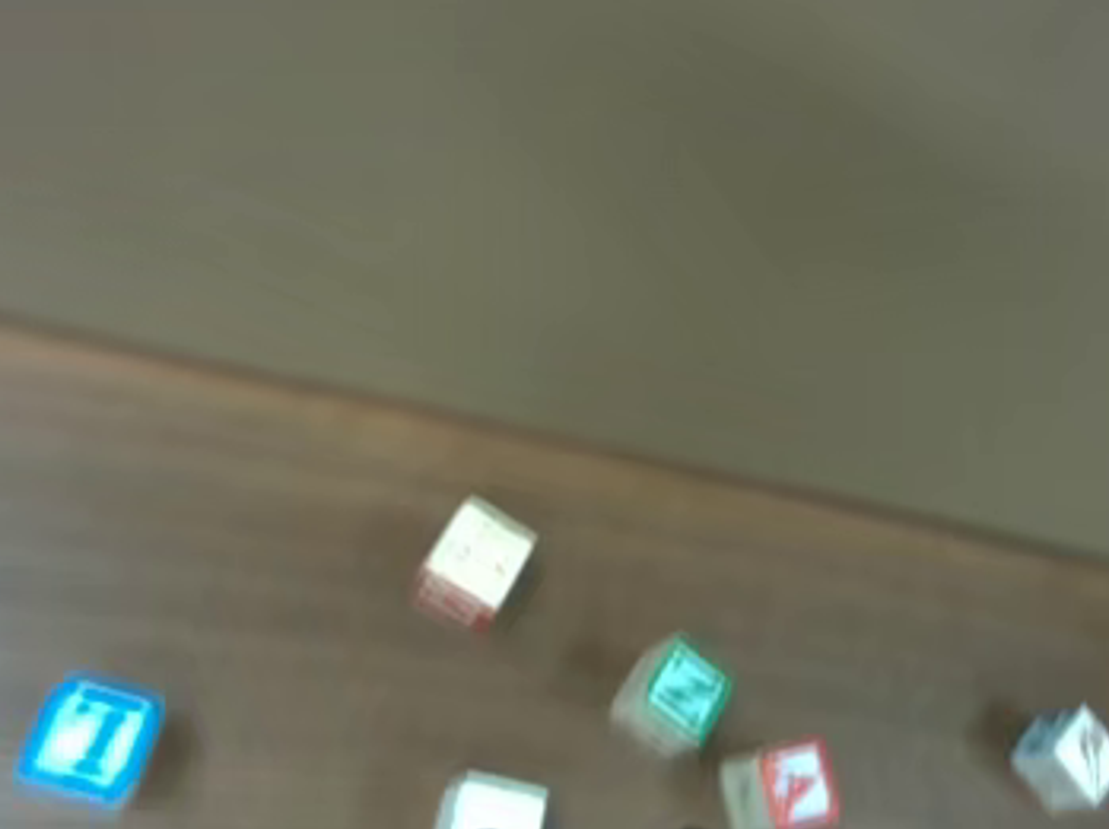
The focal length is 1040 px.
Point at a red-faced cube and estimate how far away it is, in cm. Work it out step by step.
Position in the image: (481, 554)
Edge pixels: (443, 617), (503, 517)
Apparent size = sqrt((503 - 443)^2 + (617 - 517)^2) = 117 px
Real size ≈ 4.5 cm
Depth = focal length * real size / apparent size = 1040 * 4.5 / 117 = 40.0 cm
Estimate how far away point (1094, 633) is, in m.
0.52
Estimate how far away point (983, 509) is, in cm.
49.2
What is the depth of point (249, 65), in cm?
25.8
